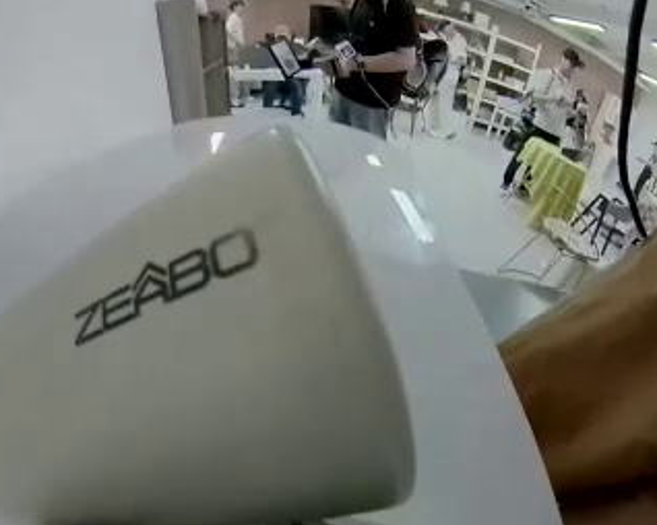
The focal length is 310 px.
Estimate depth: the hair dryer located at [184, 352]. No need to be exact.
~5 cm

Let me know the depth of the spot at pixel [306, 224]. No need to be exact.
~5 cm

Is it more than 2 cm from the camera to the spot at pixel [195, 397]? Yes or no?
Yes

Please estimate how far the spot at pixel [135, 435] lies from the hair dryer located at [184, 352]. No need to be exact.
~2 cm

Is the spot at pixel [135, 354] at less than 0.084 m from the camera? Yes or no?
Yes

